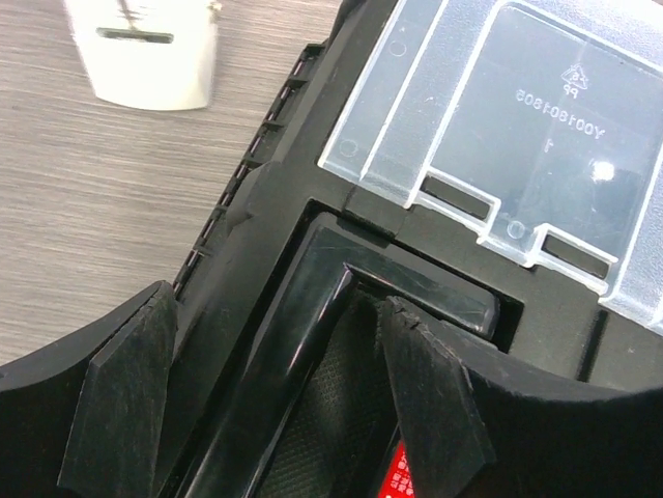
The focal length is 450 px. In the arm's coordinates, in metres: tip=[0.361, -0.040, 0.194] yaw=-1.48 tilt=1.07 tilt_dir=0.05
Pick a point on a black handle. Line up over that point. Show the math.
Black handle: pixel (301, 343)
Going straight down, the gripper lands at: (285, 305)
Offset right in the picture ≈ 0.005 m
Offset up in the picture ≈ -0.012 m
Picture right, in the arm's axes = (cos(yaw), sin(yaw)) = (cos(-1.48), sin(-1.48)) = (0.091, -0.996)
Picture up, in the arm's axes = (-sin(yaw), cos(yaw)) = (0.996, 0.091)
Move = offset right · picture right + offset up · picture up = 0.005 · (0.091, -0.996) + (-0.012) · (0.996, 0.091) = (-0.011, -0.006) m
New position = tip + move = (0.361, -0.040) + (-0.011, -0.006) = (0.350, -0.046) m
Distance to move = √((-0.011)² + (-0.006)²) = 0.013 m
Lined up before the move (within 0.02 m)? 0.013 < 0.02, so yes
